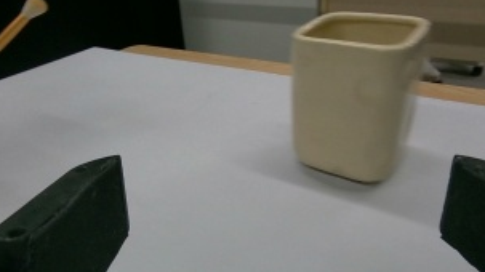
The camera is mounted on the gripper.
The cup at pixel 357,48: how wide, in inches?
The real-world width of the cup at pixel 357,48 is close to 3.3 inches.
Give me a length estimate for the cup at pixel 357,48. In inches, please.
The physical length of the cup at pixel 357,48 comes to roughly 5.0 inches.
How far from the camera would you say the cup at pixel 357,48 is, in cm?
Along the camera's viewing axis, the cup at pixel 357,48 is 21.0 centimetres out.
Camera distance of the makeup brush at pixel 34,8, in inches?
From the lens, the makeup brush at pixel 34,8 is about 10.3 inches away.
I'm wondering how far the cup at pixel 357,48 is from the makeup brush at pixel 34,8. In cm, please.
The distance from the makeup brush at pixel 34,8 to the cup at pixel 357,48 is 24.0 centimetres.
